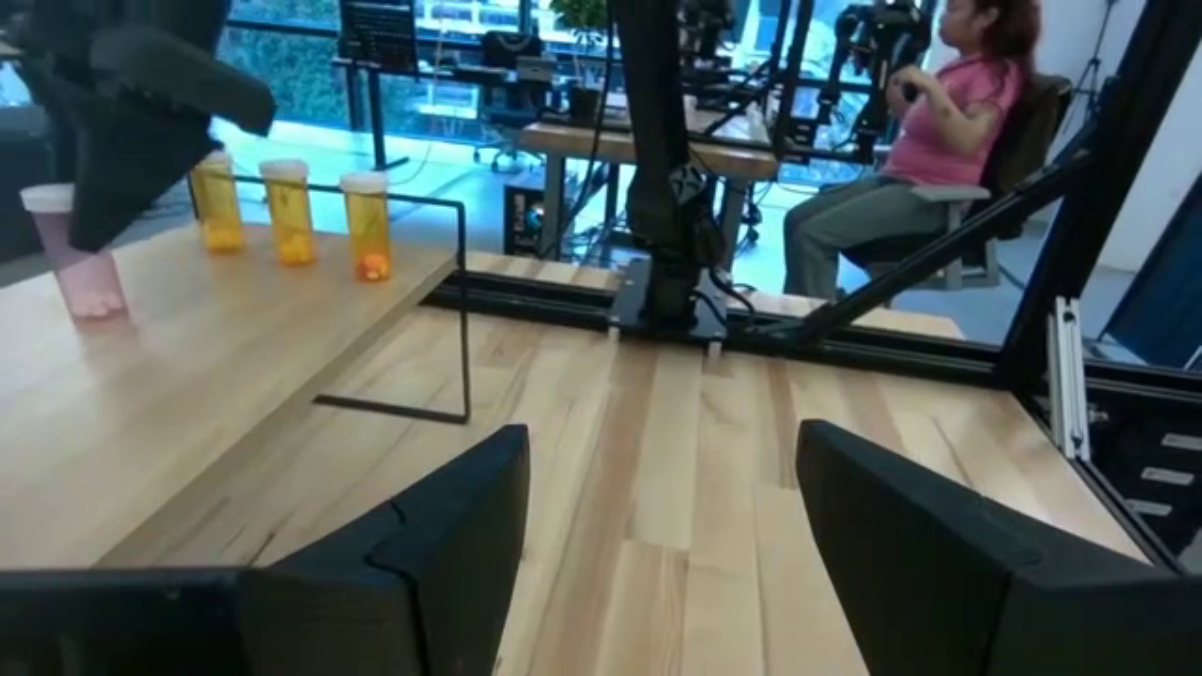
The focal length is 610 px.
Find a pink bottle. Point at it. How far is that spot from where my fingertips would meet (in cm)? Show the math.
Where the fingertips would meet: at (663, 450), depth ≈ 11.0 cm
Pink bottle: at (87, 282), depth ≈ 29.0 cm
Ahead = object depth − fingertip depth = 29.0 − 11.0 = 18.0 cm
Right of the fingertips ≈ -26.1 cm
Down from the fingertips ≈ -4.9 cm
Straight-line distance = √(ahead² + right² + down²) = √(18.0² + (-26.1)² + (-4.9)²) = 32.1 cm
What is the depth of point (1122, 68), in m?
0.50
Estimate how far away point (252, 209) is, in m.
0.43
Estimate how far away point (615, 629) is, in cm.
34.3
